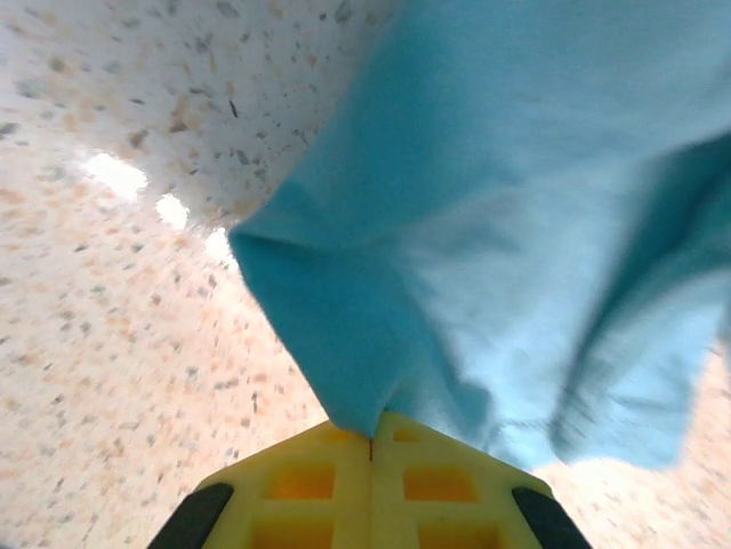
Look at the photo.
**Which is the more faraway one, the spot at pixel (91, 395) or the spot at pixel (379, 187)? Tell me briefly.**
The spot at pixel (91, 395), I'd say.

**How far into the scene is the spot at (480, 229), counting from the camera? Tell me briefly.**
10.5 centimetres.

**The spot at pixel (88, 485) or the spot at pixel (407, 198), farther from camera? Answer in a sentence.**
I think the spot at pixel (88, 485).

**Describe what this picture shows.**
A yellow gripper is pinching the edge of a piece of blue cloth above a pale, speckled surface.

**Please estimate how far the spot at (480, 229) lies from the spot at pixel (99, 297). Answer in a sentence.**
I'd say 9.3 centimetres.

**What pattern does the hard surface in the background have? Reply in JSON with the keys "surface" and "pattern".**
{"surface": "hard background surface", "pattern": "speckled"}

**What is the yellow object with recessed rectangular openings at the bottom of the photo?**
A gripper's jaws

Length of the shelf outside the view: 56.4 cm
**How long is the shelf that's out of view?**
The shelf is 56.4 cm long.

